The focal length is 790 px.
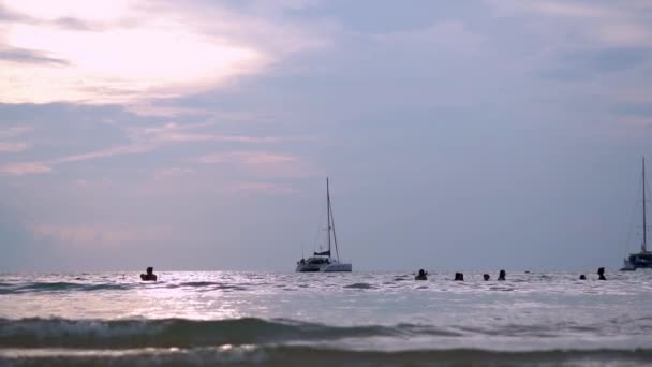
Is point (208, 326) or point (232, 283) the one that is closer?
point (208, 326)

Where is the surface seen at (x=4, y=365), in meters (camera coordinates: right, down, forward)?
(-6.46, 3.66, 15.91)

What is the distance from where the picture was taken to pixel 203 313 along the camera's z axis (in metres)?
24.5

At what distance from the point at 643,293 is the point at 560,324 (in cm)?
1639

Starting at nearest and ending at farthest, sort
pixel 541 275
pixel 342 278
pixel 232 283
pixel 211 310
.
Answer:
pixel 211 310 < pixel 232 283 < pixel 342 278 < pixel 541 275

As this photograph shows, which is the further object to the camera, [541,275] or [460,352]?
[541,275]

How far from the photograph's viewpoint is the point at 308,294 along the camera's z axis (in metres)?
34.2

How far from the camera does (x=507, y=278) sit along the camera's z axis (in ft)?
206

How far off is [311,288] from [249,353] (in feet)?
78.0

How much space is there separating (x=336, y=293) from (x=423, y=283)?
541 inches

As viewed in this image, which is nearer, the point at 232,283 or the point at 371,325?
the point at 371,325

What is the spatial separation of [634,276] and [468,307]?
46573 millimetres

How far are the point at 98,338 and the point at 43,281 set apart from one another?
26954 mm

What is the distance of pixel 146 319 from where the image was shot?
21734 mm

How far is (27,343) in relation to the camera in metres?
19.0

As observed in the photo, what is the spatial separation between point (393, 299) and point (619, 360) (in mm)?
14737

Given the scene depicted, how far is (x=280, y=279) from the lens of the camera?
6031 cm

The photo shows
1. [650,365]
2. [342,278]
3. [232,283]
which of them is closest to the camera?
[650,365]

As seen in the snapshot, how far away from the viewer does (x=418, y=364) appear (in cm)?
1639

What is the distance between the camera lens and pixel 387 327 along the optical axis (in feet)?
69.2

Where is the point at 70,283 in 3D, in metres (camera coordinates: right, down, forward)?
(-12.99, 5.09, 40.16)

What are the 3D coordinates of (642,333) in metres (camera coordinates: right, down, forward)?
(8.45, 3.99, 21.09)

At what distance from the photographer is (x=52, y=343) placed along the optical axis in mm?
19078
